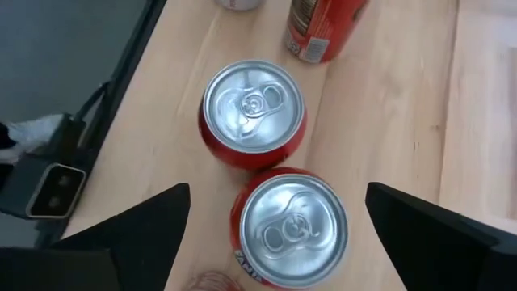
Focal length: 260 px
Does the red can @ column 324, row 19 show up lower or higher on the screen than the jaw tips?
higher
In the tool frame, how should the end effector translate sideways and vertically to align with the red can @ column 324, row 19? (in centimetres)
4.7 right / 7.9 up
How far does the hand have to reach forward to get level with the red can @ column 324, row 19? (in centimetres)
14.7
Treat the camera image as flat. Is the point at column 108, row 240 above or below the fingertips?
below
